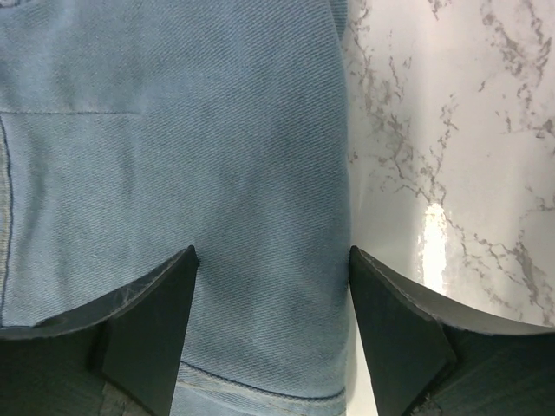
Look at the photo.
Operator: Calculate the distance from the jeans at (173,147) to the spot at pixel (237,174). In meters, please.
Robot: Around 0.029 m
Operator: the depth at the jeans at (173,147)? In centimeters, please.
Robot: Around 13.9 cm
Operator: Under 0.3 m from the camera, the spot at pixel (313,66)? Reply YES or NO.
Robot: YES
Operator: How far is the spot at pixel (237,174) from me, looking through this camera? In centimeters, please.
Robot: Around 13.7 cm
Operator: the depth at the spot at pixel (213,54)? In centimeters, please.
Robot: Around 12.6 cm
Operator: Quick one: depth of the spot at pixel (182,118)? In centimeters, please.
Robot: Around 13.5 cm
